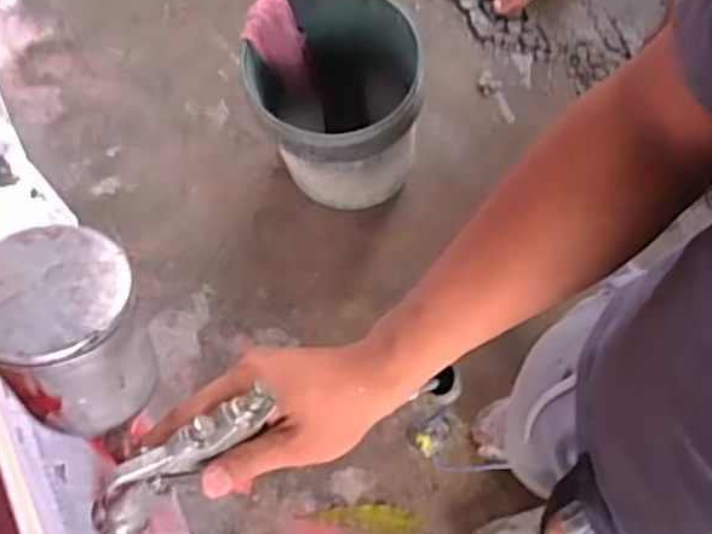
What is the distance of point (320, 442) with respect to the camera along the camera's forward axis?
0.450 metres

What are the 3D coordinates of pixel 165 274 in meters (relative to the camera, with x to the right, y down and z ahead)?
(-0.374, 0.019, 1.607)

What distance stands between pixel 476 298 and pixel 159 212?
1.306m

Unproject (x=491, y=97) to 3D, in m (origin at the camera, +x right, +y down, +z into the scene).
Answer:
(0.305, -0.376, 1.724)

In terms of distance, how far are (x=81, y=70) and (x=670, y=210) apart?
1628 mm

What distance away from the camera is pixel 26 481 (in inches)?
32.09

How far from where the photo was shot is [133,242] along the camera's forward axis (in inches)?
64.26

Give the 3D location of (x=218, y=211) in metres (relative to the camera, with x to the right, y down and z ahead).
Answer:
(-0.278, -0.112, 1.663)

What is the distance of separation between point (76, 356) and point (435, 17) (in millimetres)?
1553

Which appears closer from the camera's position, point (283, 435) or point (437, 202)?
point (283, 435)

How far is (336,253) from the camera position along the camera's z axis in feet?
5.278

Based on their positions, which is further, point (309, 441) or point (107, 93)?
point (107, 93)

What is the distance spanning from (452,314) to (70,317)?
20.6 cm

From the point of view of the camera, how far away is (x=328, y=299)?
5.189 feet

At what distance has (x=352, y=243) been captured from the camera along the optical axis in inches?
63.34

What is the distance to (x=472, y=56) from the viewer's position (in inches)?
68.79

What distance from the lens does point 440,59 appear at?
1732 mm

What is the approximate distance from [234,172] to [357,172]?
0.310 meters

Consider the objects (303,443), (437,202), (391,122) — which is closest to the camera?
(303,443)

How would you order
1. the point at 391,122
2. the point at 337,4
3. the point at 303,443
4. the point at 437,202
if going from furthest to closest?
the point at 437,202, the point at 337,4, the point at 391,122, the point at 303,443

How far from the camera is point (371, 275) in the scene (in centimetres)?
156.6

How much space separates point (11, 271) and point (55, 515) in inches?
20.30
